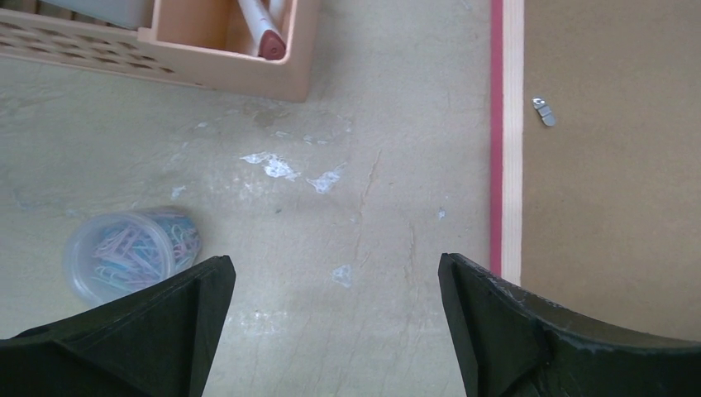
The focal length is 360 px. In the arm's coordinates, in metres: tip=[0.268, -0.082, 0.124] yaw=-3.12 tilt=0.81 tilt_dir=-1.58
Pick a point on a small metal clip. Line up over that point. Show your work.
Small metal clip: at (541, 107)
Going straight down, the gripper lands at: (339, 233)
Gap right in the picture ≈ 0.144 m
Gap up in the picture ≈ 0.091 m
Picture right, in the arm's axes = (cos(yaw), sin(yaw)) = (cos(-3.12), sin(-3.12)) = (-1.000, -0.022)
Picture up, in the arm's axes = (-sin(yaw), cos(yaw)) = (0.022, -1.000)
Move = gap right * picture right + gap up * picture up = 0.144 * (-1.000, -0.022) + 0.091 * (0.022, -1.000) = (-0.142, -0.094) m
Goal = tip + move = (0.268, -0.082) + (-0.142, -0.094) = (0.126, -0.176) m
Distance to move = sqrt((-0.142)^2 + (-0.094)^2) = 0.170 m
Lined up before the move (within 0.02 m)? 0.170 >= 0.02, so no
